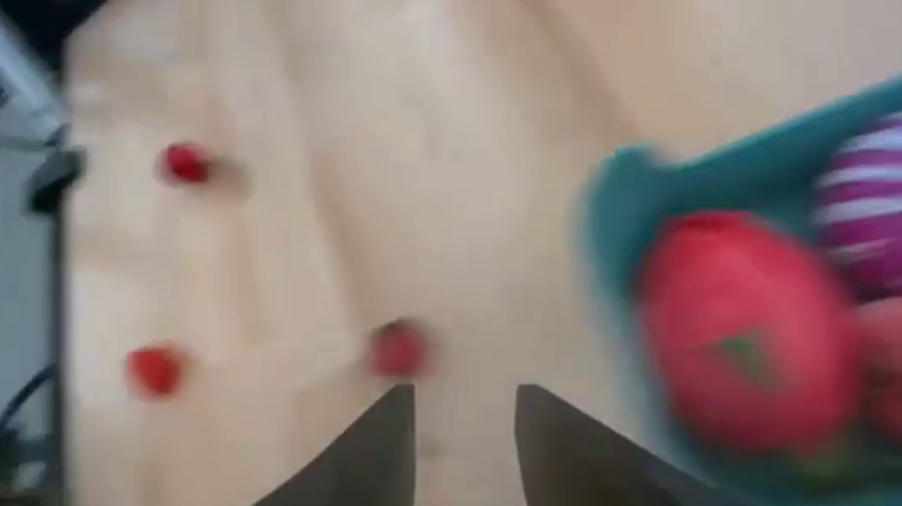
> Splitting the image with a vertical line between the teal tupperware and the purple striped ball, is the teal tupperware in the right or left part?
left
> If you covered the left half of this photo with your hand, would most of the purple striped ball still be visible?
yes
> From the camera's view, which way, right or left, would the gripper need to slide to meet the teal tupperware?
right
